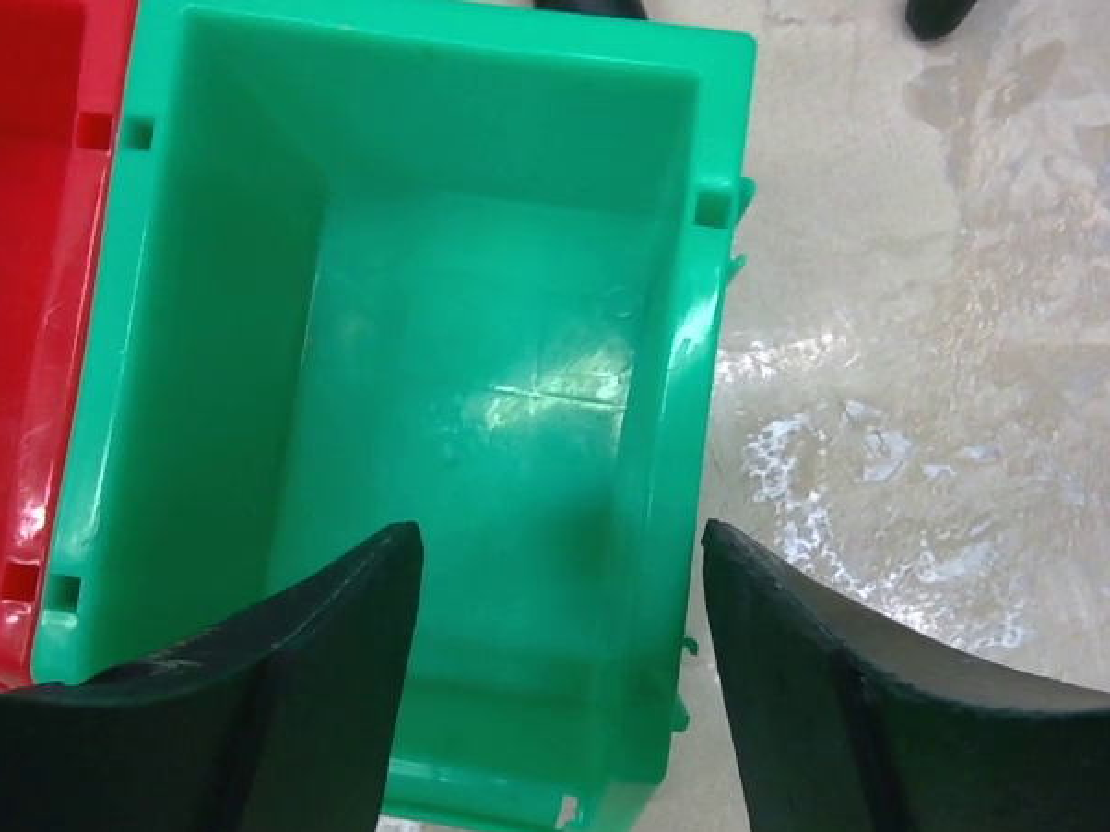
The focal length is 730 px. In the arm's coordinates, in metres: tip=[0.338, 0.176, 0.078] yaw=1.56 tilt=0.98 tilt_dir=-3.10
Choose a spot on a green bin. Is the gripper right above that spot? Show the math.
Green bin: pixel (496, 369)
Spot straight below the gripper: (577, 538)
Error right in the picture ≈ -0.024 m
Error up in the picture ≈ 0.049 m
Picture right, in the arm's axes = (cos(yaw), sin(yaw)) = (cos(1.56), sin(1.56)) = (0.011, 1.000)
Picture up, in the arm's axes = (-sin(yaw), cos(yaw)) = (-1.000, 0.011)
Move = error right * picture right + error up * picture up = -0.024 * (0.011, 1.000) + 0.049 * (-1.000, 0.011) = (-0.049, -0.023) m
New position = tip + move = (0.338, 0.176) + (-0.049, -0.023) = (0.289, 0.153) m
Length of the move = sqrt((-0.049)^2 + (-0.023)^2) = 0.054 m
Lined up (within 0.02 m)? 0.054 >= 0.02, so no
